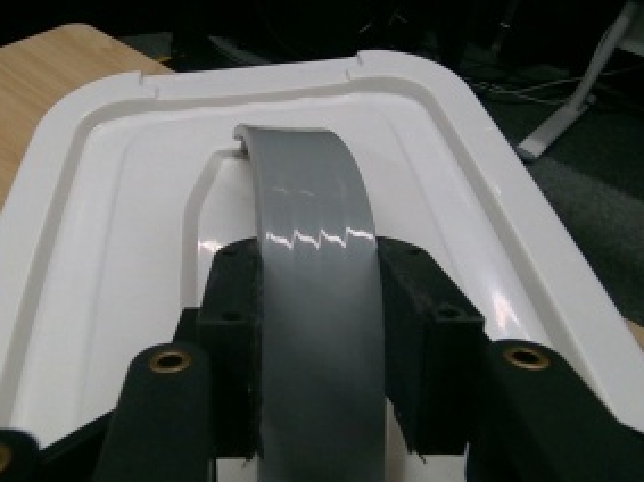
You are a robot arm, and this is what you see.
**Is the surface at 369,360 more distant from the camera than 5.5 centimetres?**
Yes

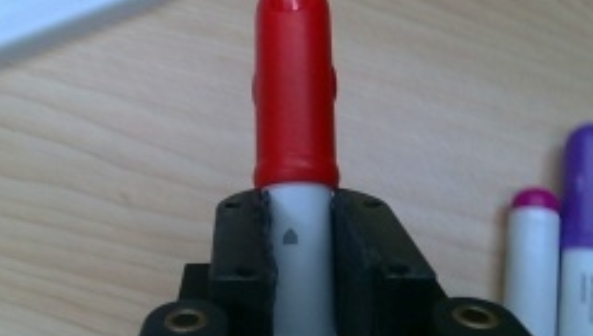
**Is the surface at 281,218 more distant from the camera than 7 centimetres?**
Yes

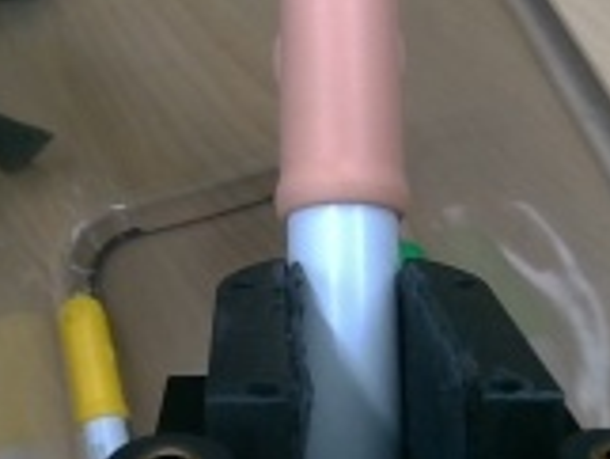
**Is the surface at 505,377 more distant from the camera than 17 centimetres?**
No

